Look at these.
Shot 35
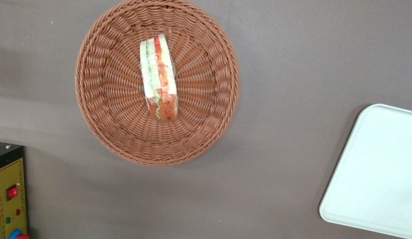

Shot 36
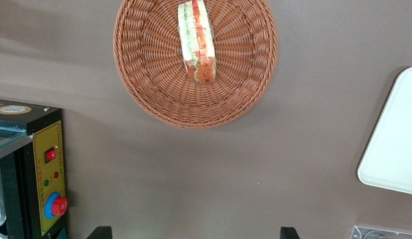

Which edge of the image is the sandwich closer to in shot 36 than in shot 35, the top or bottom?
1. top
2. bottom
1.
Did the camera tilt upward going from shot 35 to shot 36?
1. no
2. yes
1.
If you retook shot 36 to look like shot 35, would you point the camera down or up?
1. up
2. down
1.
